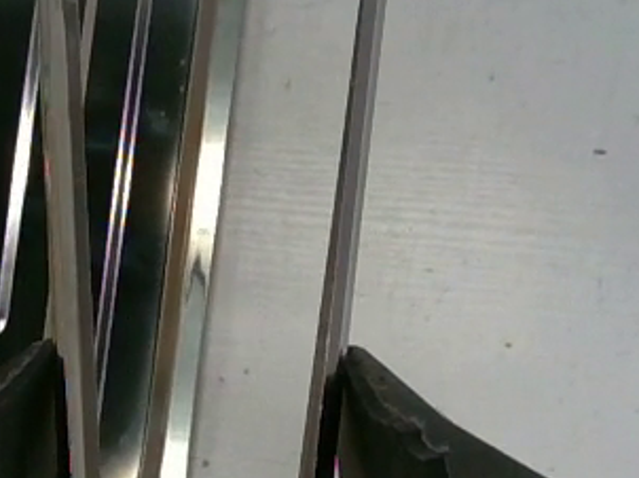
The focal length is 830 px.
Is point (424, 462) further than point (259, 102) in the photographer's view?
No

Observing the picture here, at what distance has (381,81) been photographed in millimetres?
345

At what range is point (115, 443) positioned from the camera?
0.334 m

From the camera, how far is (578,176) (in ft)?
1.129

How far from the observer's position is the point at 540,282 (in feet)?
1.119

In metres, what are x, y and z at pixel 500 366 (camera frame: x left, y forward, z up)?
(-0.072, 0.339, -0.051)

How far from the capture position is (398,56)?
0.346 metres

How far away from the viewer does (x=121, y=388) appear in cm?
33.5

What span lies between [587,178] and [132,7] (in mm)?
199

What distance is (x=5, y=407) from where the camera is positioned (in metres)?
0.108

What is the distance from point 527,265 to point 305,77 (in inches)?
4.64

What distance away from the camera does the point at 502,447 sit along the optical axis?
0.337m

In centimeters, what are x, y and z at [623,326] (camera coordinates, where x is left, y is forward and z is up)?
(-11.9, 34.0, -3.5)

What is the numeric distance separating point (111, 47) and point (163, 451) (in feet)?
0.556

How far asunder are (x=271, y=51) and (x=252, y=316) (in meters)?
0.109

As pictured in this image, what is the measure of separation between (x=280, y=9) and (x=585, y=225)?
0.496ft

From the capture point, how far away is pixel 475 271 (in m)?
0.341

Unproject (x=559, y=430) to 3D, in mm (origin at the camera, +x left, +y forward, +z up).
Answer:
(-95, 337, -76)

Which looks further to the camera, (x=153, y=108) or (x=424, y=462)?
(x=153, y=108)
